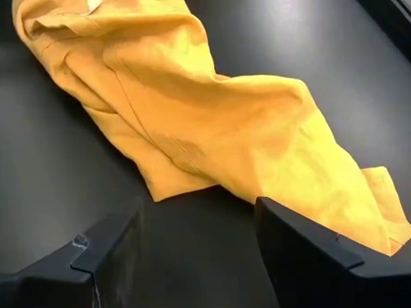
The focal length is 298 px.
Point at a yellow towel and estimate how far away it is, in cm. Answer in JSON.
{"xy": [206, 118], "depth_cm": 22.2}
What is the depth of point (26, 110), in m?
0.241
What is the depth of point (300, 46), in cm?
32.1
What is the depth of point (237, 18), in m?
0.319
